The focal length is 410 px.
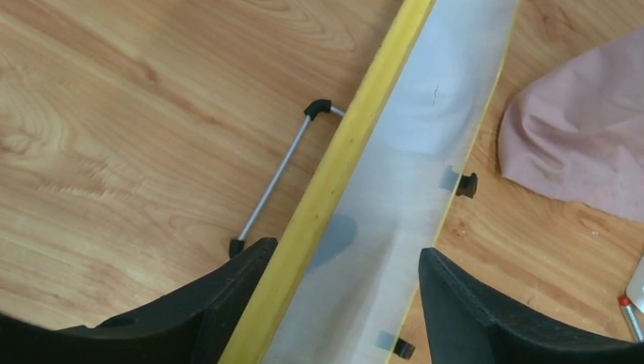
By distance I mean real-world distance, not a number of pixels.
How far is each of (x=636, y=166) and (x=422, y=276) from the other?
45.3 cm

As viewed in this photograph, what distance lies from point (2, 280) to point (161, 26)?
21.4 cm

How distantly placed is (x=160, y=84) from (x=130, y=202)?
0.093 metres

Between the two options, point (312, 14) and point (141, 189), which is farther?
point (312, 14)

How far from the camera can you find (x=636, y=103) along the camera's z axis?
0.321 m

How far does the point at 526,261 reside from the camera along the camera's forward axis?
40.0 centimetres

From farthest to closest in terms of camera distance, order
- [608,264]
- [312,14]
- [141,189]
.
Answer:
[608,264]
[312,14]
[141,189]

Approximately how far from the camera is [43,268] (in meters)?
0.285

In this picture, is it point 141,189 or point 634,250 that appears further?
point 634,250

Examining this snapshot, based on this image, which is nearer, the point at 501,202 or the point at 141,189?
the point at 141,189

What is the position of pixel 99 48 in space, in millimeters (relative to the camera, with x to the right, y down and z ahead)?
(-166, -100, 317)

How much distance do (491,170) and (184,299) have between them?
0.377 meters

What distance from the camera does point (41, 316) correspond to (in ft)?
0.920

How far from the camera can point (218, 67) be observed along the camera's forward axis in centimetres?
34.1

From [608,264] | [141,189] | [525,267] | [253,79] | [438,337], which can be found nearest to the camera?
[438,337]

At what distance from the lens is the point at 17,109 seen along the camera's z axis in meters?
0.296

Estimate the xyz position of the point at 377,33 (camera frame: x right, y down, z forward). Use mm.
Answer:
(54, -141, 389)

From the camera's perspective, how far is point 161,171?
12.45 inches

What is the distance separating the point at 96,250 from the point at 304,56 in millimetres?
226

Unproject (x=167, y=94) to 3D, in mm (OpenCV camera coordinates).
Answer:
(-119, -68, 326)

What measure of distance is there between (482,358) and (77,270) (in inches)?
11.68

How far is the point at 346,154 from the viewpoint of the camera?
0.085 metres

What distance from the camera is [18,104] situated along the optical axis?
0.297m
